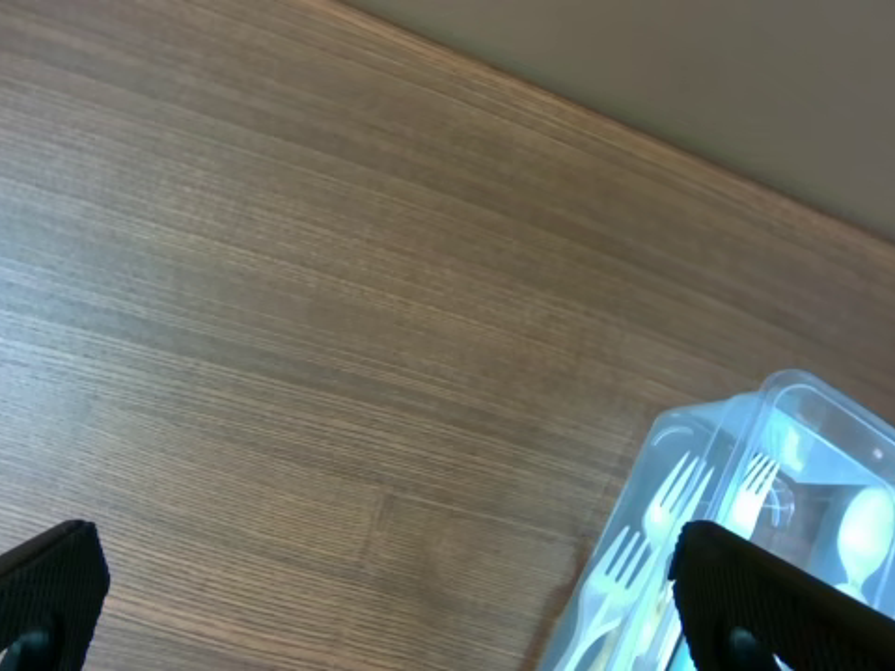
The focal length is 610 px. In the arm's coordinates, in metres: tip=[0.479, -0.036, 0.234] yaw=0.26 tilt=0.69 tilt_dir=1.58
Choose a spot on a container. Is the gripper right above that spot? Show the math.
Container: at (793, 466)
Where the gripper would land: (302, 487)
Offset right in the image ~ 0.311 m
Offset up in the image ~ 0.011 m
Image right, in the arm's axes = (cos(yaw), sin(yaw)) = (cos(0.26), sin(0.26)) = (0.966, 0.257)
Image up, in the arm's axes = (-sin(yaw), cos(yaw)) = (-0.257, 0.966)
Move = offset right * image right + offset up * image up = 0.311 * (0.966, 0.257) + 0.011 * (-0.257, 0.966) = (0.298, 0.091) m
Target = tip + move = (0.479, -0.036) + (0.298, 0.091) = (0.777, 0.055) m
Length of the move = sqrt(0.298**2 + 0.091**2) = 0.312 m
Lined up (within 0.02 m)? 0.312 >= 0.02, so no
